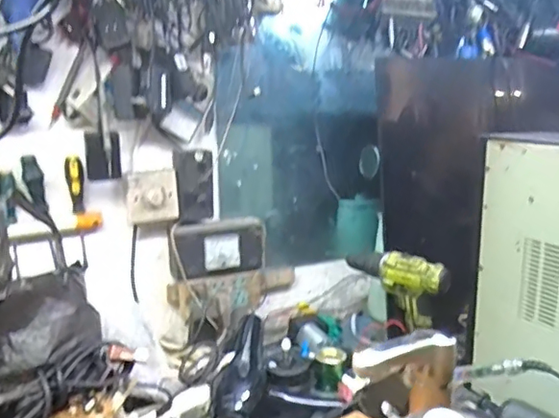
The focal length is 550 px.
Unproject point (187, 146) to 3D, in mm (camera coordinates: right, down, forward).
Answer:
(-172, -118, 1036)

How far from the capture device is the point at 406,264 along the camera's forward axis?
970 mm

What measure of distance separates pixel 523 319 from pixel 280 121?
0.59m

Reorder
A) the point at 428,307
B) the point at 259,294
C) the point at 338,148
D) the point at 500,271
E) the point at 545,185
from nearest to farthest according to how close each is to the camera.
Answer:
the point at 545,185, the point at 500,271, the point at 428,307, the point at 259,294, the point at 338,148

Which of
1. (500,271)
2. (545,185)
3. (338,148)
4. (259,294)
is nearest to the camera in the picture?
(545,185)

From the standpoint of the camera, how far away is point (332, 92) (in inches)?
46.68

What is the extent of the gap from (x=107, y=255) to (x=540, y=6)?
3.587ft

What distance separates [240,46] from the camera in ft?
3.15

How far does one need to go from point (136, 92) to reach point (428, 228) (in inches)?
23.95

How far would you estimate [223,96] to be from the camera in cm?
102.4

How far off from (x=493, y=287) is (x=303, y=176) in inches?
17.65

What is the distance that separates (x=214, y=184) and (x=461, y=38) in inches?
24.85

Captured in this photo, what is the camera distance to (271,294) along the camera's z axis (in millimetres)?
1187

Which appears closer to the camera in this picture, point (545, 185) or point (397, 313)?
point (545, 185)

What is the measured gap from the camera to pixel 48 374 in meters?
0.79

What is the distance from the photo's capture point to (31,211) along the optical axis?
94.2 centimetres

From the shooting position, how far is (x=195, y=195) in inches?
40.79

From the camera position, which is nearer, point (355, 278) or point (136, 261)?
point (136, 261)

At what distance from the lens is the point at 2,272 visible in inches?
29.88

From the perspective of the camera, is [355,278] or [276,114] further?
[355,278]

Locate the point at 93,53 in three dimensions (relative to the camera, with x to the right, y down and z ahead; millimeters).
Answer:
(-300, -252, 892)

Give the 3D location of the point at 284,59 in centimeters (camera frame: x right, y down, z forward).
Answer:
(1.1, -29.9, 110.5)

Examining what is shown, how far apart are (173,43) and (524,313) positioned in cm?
72.7
